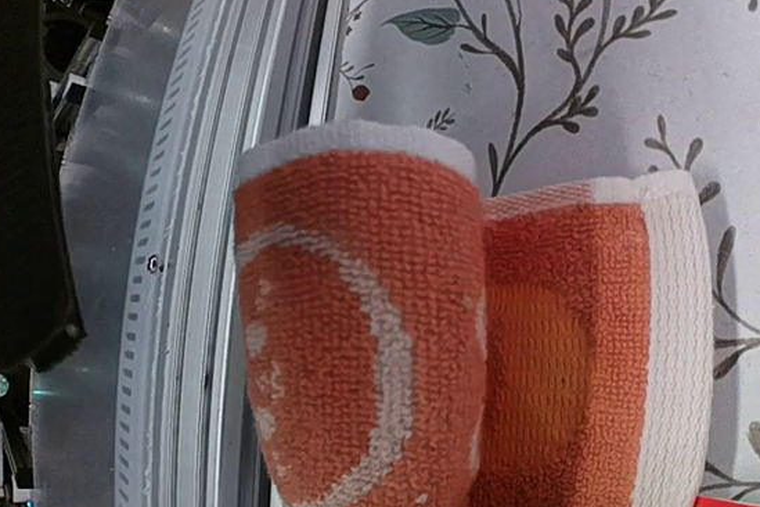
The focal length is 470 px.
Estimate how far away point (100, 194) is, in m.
0.357
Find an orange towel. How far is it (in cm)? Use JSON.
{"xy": [359, 251], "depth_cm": 6.8}
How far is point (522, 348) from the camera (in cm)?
9.0
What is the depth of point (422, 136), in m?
0.070
